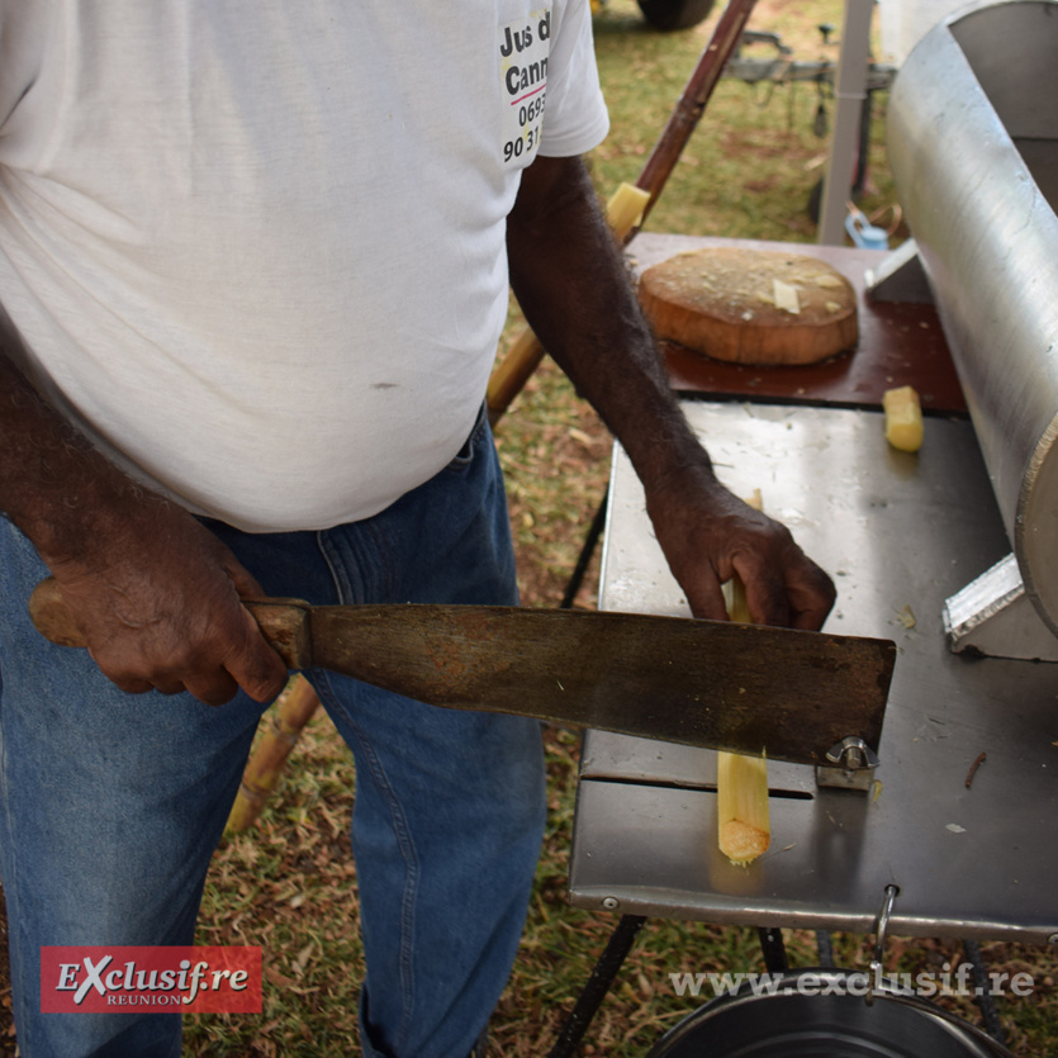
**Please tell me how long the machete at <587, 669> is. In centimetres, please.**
It comes to about 51.9 centimetres.

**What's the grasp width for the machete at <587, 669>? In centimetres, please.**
Best guess: 7.0 centimetres.

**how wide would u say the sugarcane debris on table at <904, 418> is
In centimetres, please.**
About 3.0 centimetres.

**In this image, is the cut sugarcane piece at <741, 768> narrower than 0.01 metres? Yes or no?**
No.

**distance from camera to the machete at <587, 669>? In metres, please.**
I'd estimate 0.969 metres.

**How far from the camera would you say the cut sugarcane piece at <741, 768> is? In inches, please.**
It's 39.7 inches away.

